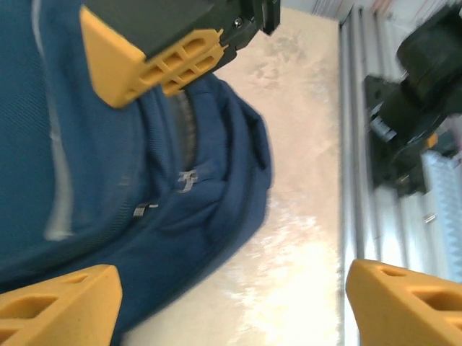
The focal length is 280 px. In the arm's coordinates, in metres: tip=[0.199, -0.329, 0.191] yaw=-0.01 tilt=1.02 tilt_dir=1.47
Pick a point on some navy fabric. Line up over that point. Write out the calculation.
Navy fabric: at (123, 151)
Spot straight below the gripper: (201, 317)
Error right in the image ~ -0.051 m
Error up in the image ~ 0.062 m
Image right, in the arm's axes = (cos(yaw), sin(yaw)) = (cos(-0.01), sin(-0.01)) = (1.000, -0.010)
Image up, in the arm's axes = (-sin(yaw), cos(yaw)) = (0.010, 1.000)
Move = error right * image right + error up * image up = -0.051 * (1.000, -0.010) + 0.062 * (0.010, 1.000) = (-0.050, 0.063) m
Target = tip + move = (0.199, -0.329) + (-0.050, 0.063) = (0.149, -0.266) m
Distance to move = sqrt((-0.050)**2 + 0.063**2) = 0.080 m
Lined up already (within 0.02 m)? 0.080 >= 0.02, so no
